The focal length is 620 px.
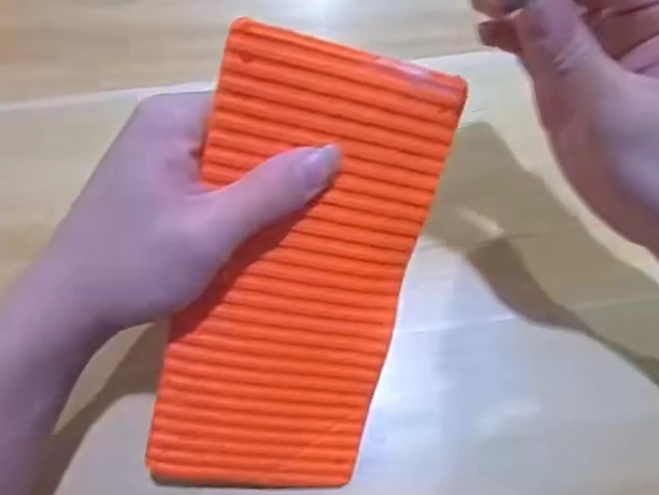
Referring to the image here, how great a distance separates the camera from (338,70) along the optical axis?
0.24 meters

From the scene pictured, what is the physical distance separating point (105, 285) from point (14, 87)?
26.1cm

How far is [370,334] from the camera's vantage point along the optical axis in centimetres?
28.6

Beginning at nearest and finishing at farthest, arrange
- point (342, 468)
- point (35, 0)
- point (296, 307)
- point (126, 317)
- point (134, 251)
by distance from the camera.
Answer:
point (134, 251) < point (126, 317) < point (296, 307) < point (342, 468) < point (35, 0)

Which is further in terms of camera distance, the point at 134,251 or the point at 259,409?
the point at 259,409

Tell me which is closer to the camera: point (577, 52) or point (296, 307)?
point (577, 52)

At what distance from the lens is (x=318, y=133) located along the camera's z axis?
9.78 inches

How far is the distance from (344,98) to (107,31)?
28.4 centimetres

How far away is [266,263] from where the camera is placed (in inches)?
10.24

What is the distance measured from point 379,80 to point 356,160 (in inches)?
1.29

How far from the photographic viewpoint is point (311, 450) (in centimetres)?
28.9

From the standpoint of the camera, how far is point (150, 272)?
0.22 m

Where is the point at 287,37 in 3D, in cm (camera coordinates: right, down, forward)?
(-1.6, -7.9, 23.5)

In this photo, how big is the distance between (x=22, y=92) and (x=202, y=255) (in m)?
0.27

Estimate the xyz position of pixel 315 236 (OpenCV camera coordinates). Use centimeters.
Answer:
(-0.6, -0.5, 26.3)

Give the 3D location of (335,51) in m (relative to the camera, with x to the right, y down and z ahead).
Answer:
(0.002, -0.076, 0.243)

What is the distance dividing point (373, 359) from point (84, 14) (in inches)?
12.96

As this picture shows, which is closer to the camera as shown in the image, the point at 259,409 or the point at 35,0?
the point at 259,409

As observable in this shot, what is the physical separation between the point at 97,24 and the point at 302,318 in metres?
0.30

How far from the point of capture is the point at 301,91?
24.2cm

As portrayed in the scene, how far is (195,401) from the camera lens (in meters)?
0.27

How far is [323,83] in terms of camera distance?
0.799ft

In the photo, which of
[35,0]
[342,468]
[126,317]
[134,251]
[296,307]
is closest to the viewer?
[134,251]
